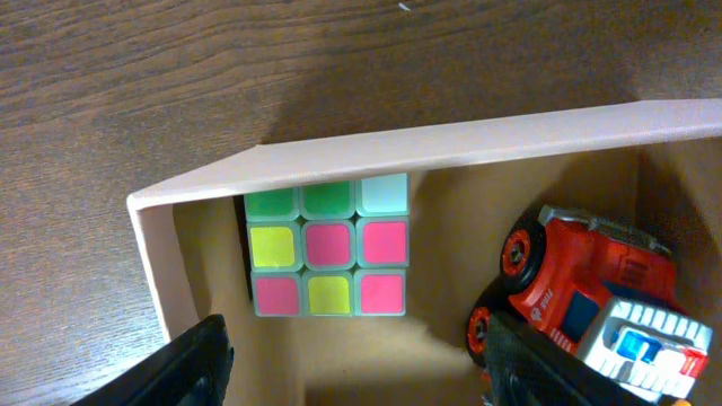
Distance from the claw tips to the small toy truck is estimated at 3.9 in.
